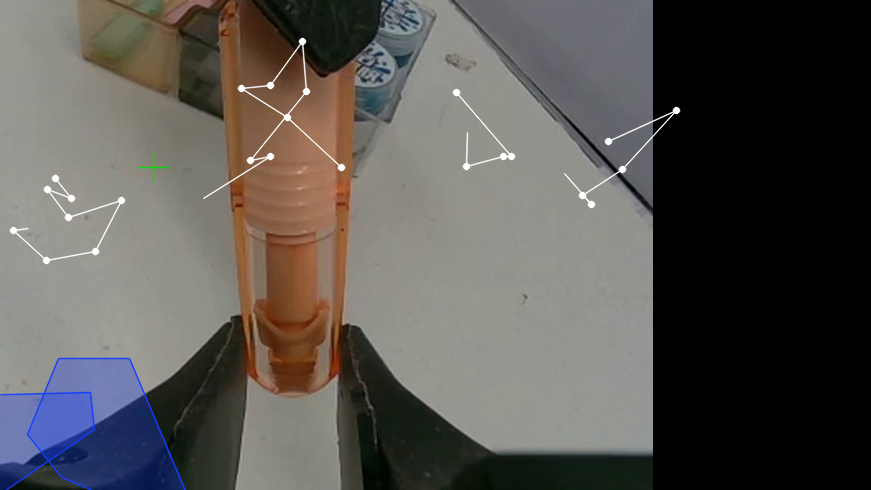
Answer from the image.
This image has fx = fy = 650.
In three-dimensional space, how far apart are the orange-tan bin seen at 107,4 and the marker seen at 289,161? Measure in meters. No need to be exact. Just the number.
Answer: 0.38
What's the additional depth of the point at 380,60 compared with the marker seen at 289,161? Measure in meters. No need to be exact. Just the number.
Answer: 0.34
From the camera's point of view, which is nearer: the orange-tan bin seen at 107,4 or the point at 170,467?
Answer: point at 170,467
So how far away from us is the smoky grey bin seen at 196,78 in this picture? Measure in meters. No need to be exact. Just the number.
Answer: 0.47
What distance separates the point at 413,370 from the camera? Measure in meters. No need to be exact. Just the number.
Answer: 0.41
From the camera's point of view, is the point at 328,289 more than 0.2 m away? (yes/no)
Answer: No
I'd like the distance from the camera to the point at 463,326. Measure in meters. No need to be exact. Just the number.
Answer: 0.44
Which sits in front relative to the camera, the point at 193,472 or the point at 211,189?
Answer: point at 193,472
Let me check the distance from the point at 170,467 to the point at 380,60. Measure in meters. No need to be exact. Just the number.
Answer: 0.43
